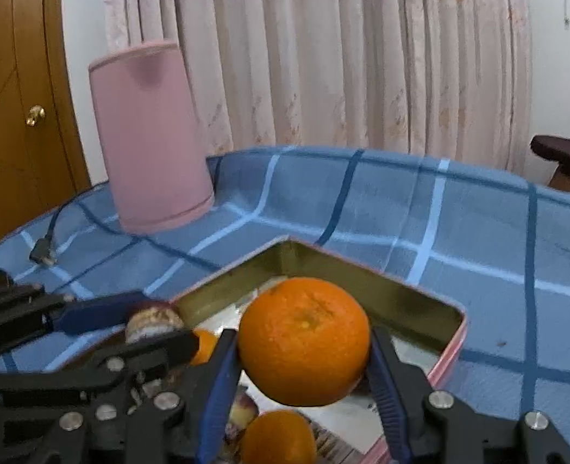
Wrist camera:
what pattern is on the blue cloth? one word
Plaid
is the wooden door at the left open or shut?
It looks shut.
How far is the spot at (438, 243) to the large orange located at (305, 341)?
24.1 cm
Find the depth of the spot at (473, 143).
169.4 cm
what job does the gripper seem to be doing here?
It seems to be moving an orange into or out of a box.
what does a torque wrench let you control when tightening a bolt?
How much torque is applied
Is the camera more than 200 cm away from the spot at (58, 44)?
no
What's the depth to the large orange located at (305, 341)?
9.4 cm
